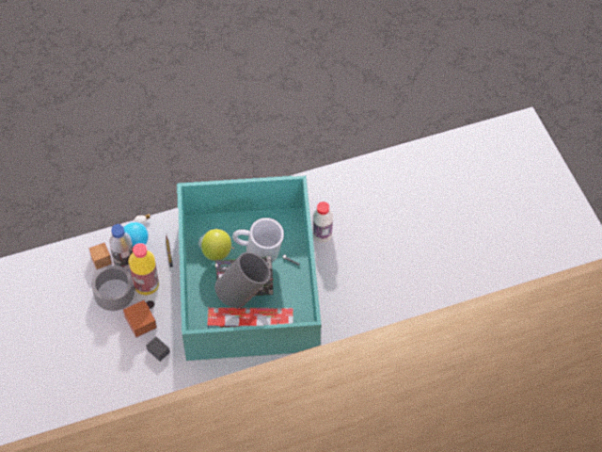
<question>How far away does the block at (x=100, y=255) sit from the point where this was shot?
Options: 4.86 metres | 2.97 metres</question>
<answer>2.97 metres</answer>
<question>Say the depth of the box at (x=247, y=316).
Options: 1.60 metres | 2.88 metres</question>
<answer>2.88 metres</answer>
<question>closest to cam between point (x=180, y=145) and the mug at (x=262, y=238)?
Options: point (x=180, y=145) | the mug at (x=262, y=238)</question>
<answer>the mug at (x=262, y=238)</answer>
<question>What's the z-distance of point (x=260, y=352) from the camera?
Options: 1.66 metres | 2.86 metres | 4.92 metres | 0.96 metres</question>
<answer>2.86 metres</answer>
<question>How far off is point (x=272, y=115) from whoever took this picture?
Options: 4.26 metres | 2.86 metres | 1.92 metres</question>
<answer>4.26 metres</answer>
